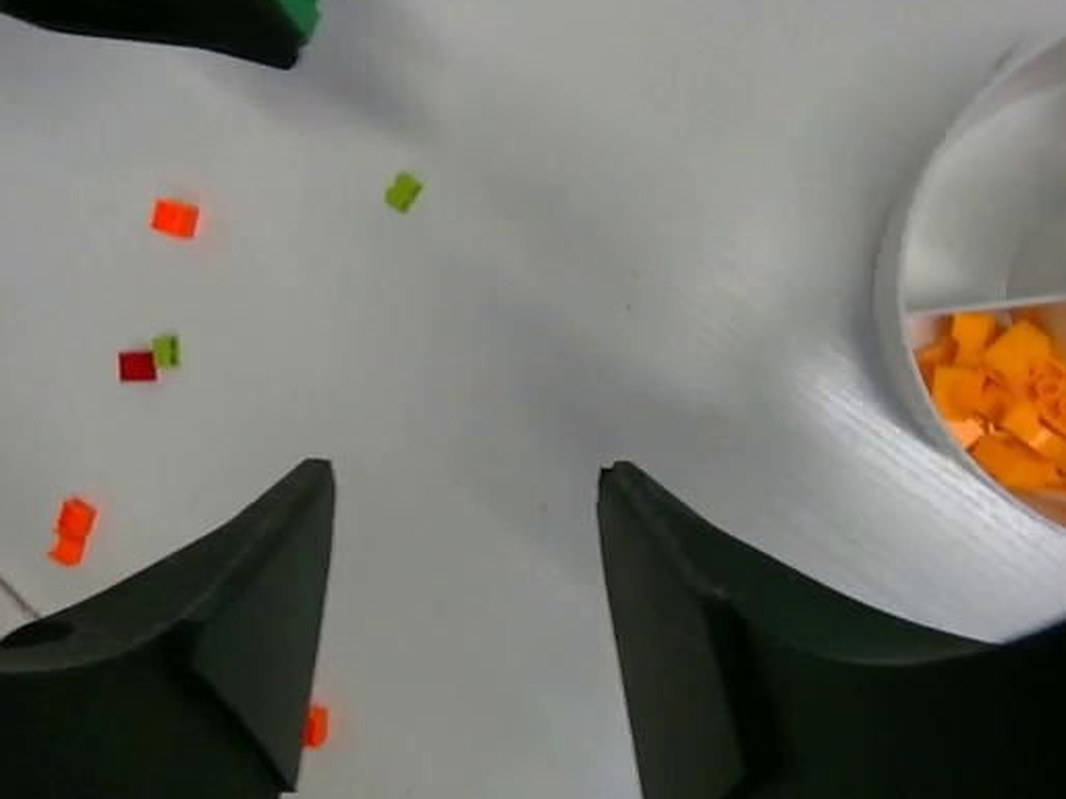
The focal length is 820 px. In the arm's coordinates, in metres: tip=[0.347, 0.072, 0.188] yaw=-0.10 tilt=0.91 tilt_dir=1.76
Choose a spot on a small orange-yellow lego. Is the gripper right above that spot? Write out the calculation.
Small orange-yellow lego: pixel (1042, 430)
Where the gripper would land: (637, 415)
Gap right in the image ≈ 0.132 m
Gap up in the image ≈ 0.001 m
Image right, in the arm's axes = (cos(yaw), sin(yaw)) = (cos(-0.10), sin(-0.10)) = (0.995, -0.100)
Image up, in the arm's axes = (-sin(yaw), cos(yaw)) = (0.100, 0.995)
Move = gap right · image right + gap up · image up = 0.132 · (0.995, -0.100) + 0.001 · (0.100, 0.995) = (0.131, -0.012) m
New position = tip + move = (0.347, 0.072) + (0.131, -0.012) = (0.478, 0.060) m
Distance to move = √(0.131² + (-0.012)²) = 0.132 m
Lined up (within 0.02 m)? 0.132 ≥ 0.02, so no
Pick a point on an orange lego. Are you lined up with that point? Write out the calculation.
Orange lego: pixel (177, 216)
Where the gripper would land: (637, 415)
Gap right in the image ≈ -0.222 m
Gap up in the image ≈ 0.095 m
Image right, in the arm's axes = (cos(yaw), sin(yaw)) = (cos(-0.10), sin(-0.10)) = (0.995, -0.100)
Image up, in the arm's axes = (-sin(yaw), cos(yaw)) = (0.100, 0.995)
Move = gap right · image right + gap up · image up = -0.222 · (0.995, -0.100) + 0.095 · (0.100, 0.995) = (-0.211, 0.117) m
New position = tip + move = (0.347, 0.072) + (-0.211, 0.117) = (0.136, 0.189) m
Distance to move = √((-0.211)² + 0.117²) = 0.241 m
Lined up (within 0.02 m)? 0.241 ≥ 0.02, so no
